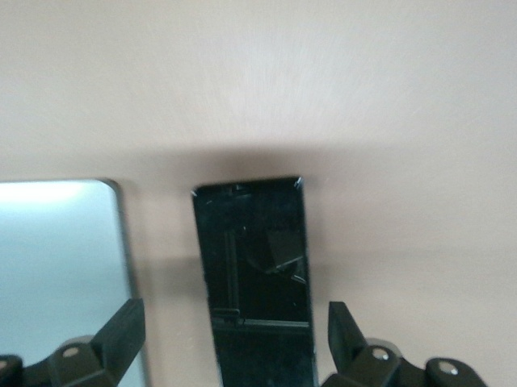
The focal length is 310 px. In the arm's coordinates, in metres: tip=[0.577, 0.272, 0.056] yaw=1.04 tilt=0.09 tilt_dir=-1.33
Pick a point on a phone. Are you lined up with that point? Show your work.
Phone: pixel (257, 275)
Where the gripper would land: (247, 275)
Error right in the picture ~ 0.007 m
Error up in the picture ~ 0.000 m
Picture right, in the arm's axes = (cos(yaw), sin(yaw)) = (cos(1.04), sin(1.04)) = (0.506, 0.862)
Picture up, in the arm's axes = (-sin(yaw), cos(yaw)) = (-0.862, 0.506)
Move = error right * picture right + error up * picture up = 0.007 * (0.506, 0.862) + 0.000 * (-0.862, 0.506) = (0.004, 0.006) m
New position = tip + move = (0.577, 0.272) + (0.004, 0.006) = (0.581, 0.278) m
Length of the move = sqrt(0.004**2 + 0.006**2) = 0.007 m
Lined up (within 0.02 m)? 0.007 < 0.02, so yes
